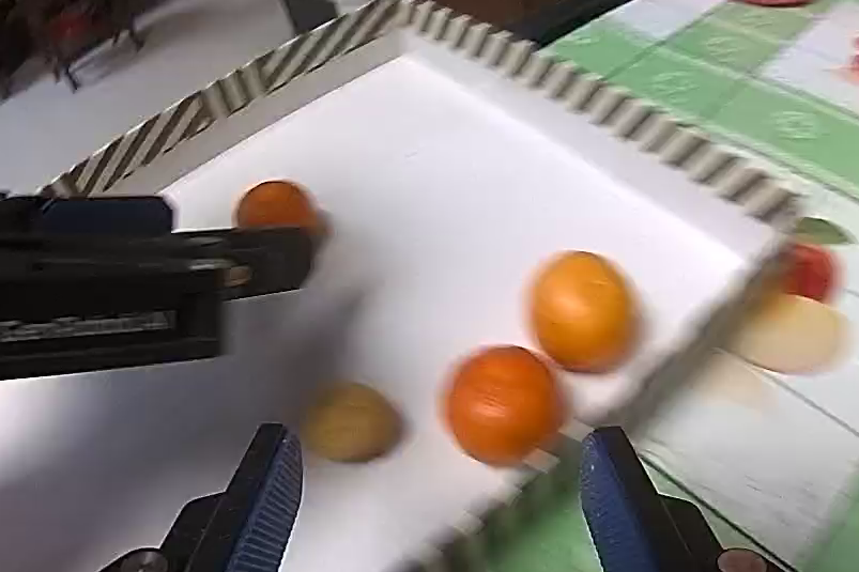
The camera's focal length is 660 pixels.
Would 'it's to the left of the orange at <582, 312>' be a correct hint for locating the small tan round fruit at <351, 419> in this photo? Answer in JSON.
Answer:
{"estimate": "yes"}
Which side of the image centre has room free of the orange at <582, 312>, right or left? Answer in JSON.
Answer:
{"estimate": "left"}
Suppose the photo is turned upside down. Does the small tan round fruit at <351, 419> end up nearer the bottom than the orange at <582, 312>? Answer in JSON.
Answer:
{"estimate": "no"}
